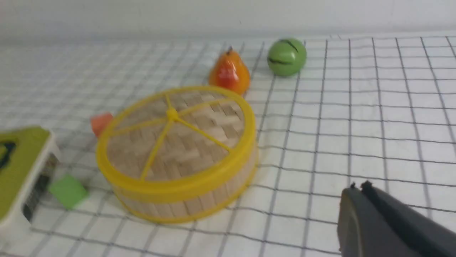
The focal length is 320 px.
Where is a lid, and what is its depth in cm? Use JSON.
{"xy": [174, 136], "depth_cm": 43.0}
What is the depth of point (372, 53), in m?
0.66
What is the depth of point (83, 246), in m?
0.43
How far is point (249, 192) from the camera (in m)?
0.45
